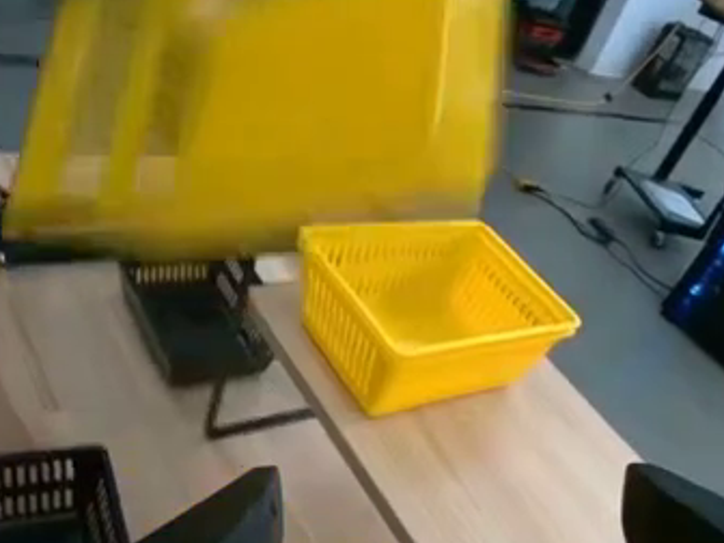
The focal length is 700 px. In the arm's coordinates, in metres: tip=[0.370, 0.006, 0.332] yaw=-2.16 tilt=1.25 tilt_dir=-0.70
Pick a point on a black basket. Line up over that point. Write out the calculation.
Black basket: at (18, 509)
Where the gripper would land: below the picture
Offset right in the picture ≈ -0.156 m
Offset up in the picture ≈ 0.212 m
Picture right, in the arm's axes = (cos(yaw), sin(yaw)) = (cos(-2.16), sin(-2.16)) = (-0.556, -0.831)
Picture up, in the arm's axes = (-sin(yaw), cos(yaw)) = (0.831, -0.556)
Move = offset right × picture right + offset up × picture up = -0.156 × (-0.556, -0.831) + 0.212 × (0.831, -0.556) = (0.263, 0.012) m
Goal = tip + move = (0.370, 0.006) + (0.263, 0.012) = (0.633, 0.018) m
Length of the move = √(0.263² + 0.012²) = 0.263 m
Lined up before the move (within 0.02 m)? 0.263 ≥ 0.02, so no
